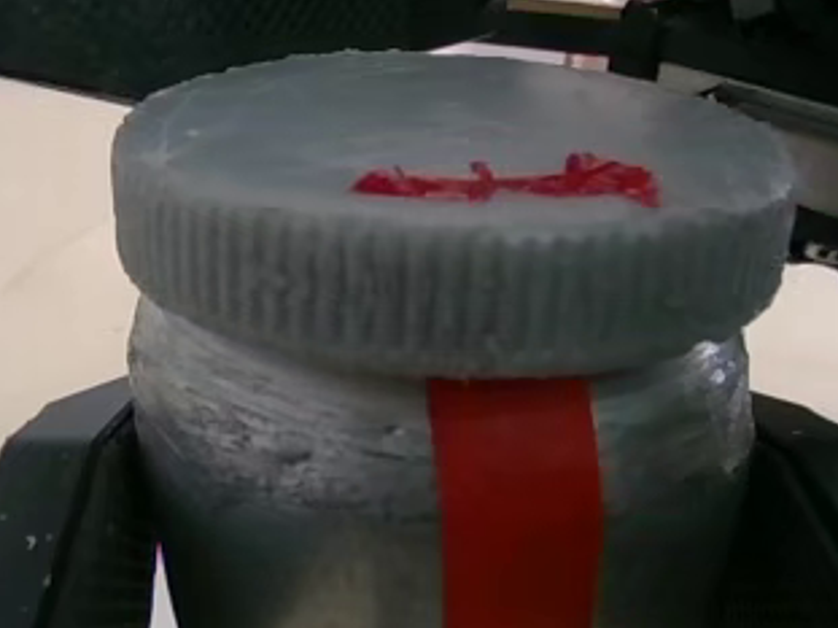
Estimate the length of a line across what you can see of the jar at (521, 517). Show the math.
True size ≈ 4.1 cm
Edges: (160, 517), (734, 517)
Apparent size = 734 - 160 = 574 px
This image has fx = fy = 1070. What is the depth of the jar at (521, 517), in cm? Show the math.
Distance = focal length · true size / apparent size = 1070 · 4.1 / 574 = 7.6 cm
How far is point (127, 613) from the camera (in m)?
0.080
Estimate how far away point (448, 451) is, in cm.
6.4
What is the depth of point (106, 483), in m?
0.076
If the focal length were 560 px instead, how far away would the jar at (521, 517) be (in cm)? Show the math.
Distance = focal length · true size / apparent size = 560 · 4.1 / 574 = 4.0 cm
